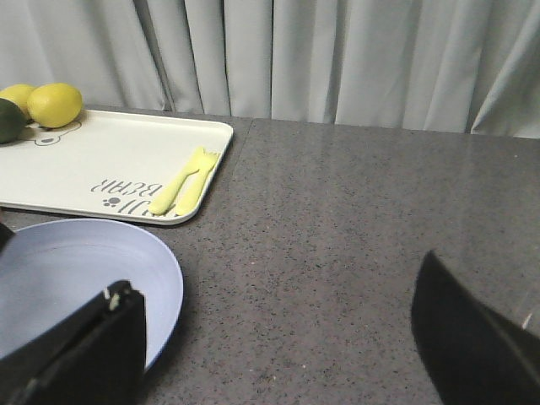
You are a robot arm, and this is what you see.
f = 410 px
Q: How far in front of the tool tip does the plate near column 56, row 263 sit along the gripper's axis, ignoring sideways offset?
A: 0.264 m
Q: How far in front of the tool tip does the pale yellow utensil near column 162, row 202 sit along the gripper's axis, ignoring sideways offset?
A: 0.363 m
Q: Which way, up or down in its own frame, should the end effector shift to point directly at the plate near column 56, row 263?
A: down
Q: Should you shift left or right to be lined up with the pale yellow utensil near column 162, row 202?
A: left
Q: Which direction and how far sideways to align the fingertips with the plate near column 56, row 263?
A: left 0.213 m
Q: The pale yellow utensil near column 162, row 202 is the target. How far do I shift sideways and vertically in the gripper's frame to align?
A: left 0.131 m, then down 0.115 m
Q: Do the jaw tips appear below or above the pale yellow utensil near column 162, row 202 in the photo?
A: below
